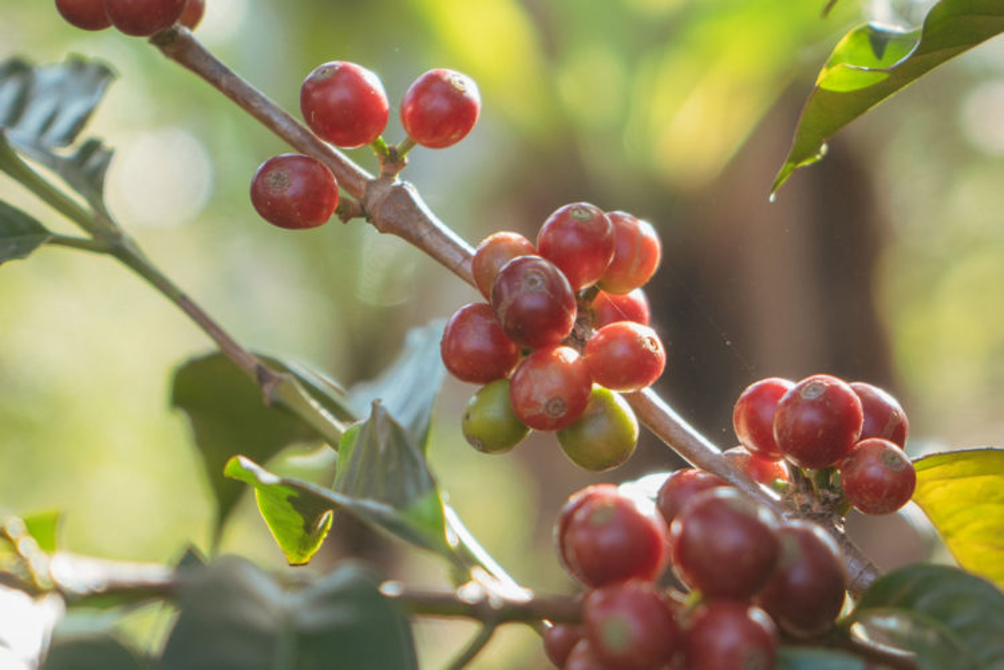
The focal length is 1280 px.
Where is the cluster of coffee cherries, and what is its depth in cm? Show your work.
Position in the image: (558, 334)
Opposite edges: (508, 449), (593, 205)
Apparent size = sqrt((593 - 508)**2 + (449 - 205)**2) = 258 px
Real size ~ 4.3 cm
Distance from the camera = focal length * real size / apparent size = 1280 * 4.3 / 258 = 21.3 cm
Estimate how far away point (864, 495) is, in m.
0.206
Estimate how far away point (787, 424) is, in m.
0.207
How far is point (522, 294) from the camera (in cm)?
19.9
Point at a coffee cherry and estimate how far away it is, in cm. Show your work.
Position in the image: (805, 582)
Opposite edges: (801, 637), (810, 523)
Apparent size = sqrt((810 - 801)**2 + (637 - 523)**2) = 114 px
Real size ~ 1.5 cm
Distance from the camera = focal length * real size / apparent size = 1280 * 1.5 / 114 = 16.8 cm
